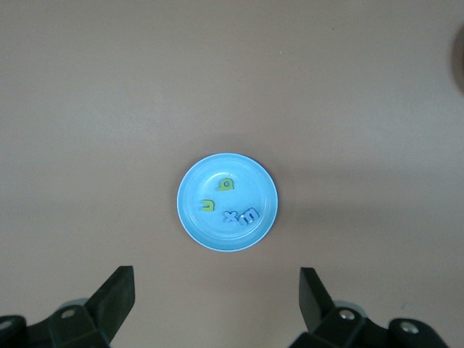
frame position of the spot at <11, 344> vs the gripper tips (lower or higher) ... lower
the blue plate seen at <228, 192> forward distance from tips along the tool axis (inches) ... 16
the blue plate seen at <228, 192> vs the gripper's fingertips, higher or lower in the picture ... higher
